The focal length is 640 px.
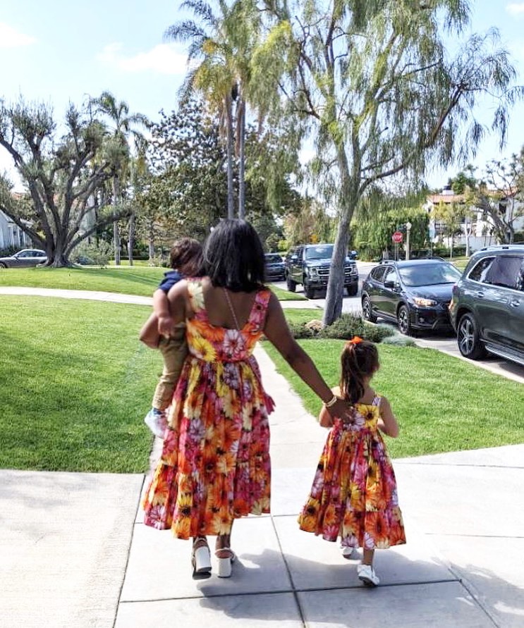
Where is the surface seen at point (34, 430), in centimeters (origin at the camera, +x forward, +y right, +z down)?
(554, -197, 101)

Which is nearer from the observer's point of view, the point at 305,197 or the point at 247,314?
the point at 247,314

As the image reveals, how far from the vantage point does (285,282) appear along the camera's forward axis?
32.6 meters

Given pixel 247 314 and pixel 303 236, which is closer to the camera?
pixel 247 314

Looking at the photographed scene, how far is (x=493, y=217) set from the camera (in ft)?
168

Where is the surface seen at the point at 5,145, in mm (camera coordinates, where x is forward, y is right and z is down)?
(29484, -11843, -7776)

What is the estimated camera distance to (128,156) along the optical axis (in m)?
33.9

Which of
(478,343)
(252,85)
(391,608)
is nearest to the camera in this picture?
(391,608)

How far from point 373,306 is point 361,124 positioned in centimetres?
534

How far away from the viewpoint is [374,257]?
63250 mm

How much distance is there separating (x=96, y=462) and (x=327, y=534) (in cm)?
240

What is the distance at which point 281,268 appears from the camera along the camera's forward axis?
33000mm

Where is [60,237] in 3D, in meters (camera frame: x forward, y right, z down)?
(32.34, -10.21, -3.85)

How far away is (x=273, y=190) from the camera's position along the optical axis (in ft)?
43.6

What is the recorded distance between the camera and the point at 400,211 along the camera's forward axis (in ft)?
41.4

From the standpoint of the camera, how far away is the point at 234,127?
92.6 feet

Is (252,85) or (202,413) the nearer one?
(202,413)

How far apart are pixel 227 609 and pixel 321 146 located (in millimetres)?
10432

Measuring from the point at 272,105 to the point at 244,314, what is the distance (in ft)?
33.8

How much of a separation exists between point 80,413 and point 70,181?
1092 inches

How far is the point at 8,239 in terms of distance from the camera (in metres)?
71.9

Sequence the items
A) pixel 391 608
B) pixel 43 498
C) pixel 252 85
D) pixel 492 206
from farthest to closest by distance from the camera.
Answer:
pixel 492 206, pixel 252 85, pixel 43 498, pixel 391 608

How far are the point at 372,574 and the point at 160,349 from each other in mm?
1537
